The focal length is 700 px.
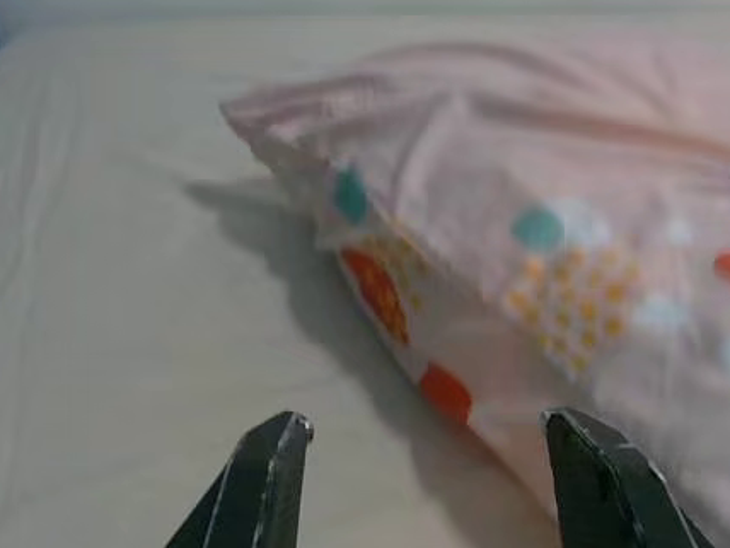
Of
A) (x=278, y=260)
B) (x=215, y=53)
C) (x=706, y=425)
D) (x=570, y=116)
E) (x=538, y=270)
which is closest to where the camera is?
(x=706, y=425)

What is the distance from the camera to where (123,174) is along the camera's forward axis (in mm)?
602

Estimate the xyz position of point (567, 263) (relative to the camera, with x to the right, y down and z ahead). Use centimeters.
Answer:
(8.6, -0.4, 29.5)

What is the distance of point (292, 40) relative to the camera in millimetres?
832

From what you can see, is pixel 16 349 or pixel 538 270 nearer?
pixel 538 270

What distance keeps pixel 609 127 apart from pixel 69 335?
0.35 metres

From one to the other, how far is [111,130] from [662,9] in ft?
2.34

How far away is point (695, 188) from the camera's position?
31.2 cm

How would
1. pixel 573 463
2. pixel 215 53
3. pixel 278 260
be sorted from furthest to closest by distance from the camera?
pixel 215 53, pixel 278 260, pixel 573 463

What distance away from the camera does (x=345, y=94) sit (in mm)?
443

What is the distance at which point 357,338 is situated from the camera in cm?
43.5

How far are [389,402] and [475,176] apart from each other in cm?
13.7

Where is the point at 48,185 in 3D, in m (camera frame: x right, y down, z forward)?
(-0.266, -0.074, 0.592)

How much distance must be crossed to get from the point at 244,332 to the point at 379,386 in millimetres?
97

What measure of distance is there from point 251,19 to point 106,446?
646 millimetres

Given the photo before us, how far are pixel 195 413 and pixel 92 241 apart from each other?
0.657 feet

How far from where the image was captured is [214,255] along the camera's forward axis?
0.51 m

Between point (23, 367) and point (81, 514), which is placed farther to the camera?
point (23, 367)

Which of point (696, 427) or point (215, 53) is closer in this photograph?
point (696, 427)

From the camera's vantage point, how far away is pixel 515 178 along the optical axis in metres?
0.34

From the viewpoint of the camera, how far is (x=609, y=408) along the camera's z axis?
0.848 feet

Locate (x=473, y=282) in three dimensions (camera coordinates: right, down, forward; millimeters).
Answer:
(49, 4, 318)

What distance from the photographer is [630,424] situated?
251mm
